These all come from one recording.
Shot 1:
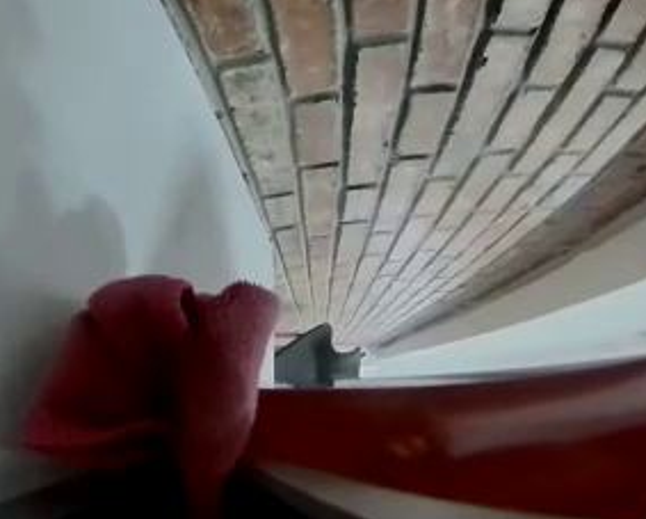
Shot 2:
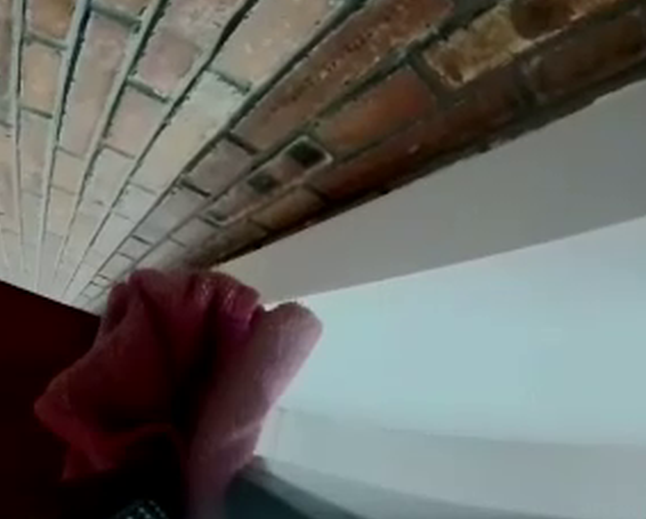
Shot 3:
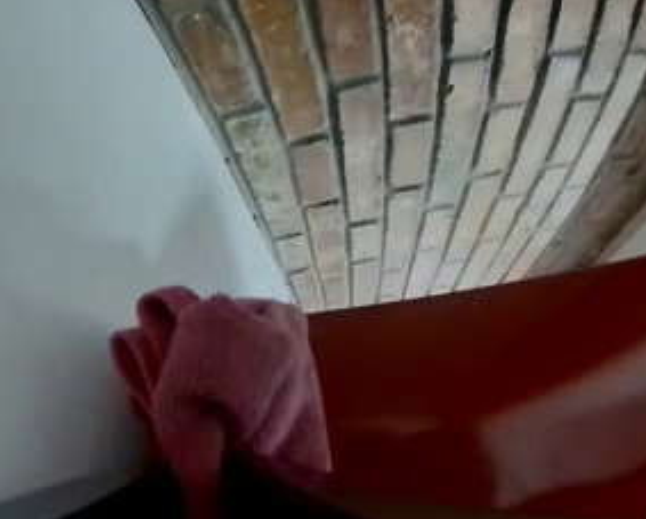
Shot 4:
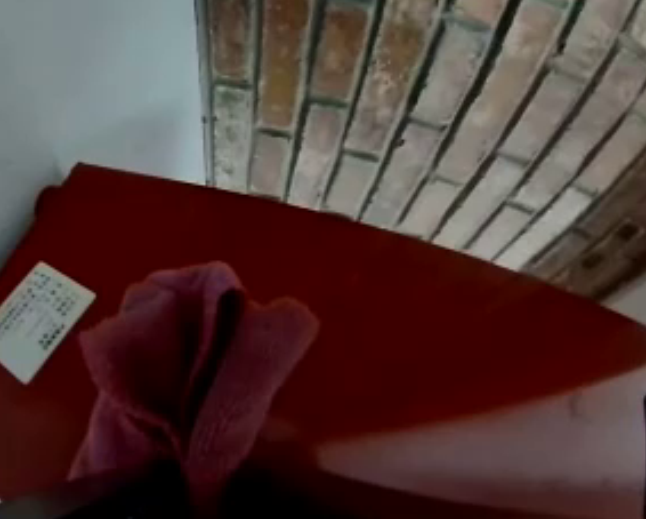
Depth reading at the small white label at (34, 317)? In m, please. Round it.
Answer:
0.11 m
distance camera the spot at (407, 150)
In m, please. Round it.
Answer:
0.45 m
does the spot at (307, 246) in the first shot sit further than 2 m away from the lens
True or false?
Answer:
False
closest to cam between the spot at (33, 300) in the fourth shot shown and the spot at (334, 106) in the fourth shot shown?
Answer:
The spot at (33, 300) in the fourth shot shown
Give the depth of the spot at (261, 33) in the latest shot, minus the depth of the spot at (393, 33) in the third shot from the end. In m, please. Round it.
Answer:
0.09 m
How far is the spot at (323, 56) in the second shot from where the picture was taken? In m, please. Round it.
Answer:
0.27 m
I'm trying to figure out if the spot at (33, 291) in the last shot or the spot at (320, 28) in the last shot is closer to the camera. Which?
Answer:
The spot at (33, 291) in the last shot
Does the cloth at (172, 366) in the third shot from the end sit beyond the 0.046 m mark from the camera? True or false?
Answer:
True
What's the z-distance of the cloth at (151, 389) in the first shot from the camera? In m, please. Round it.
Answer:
0.09 m
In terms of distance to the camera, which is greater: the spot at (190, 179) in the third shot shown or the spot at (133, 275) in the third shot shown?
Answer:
The spot at (190, 179) in the third shot shown
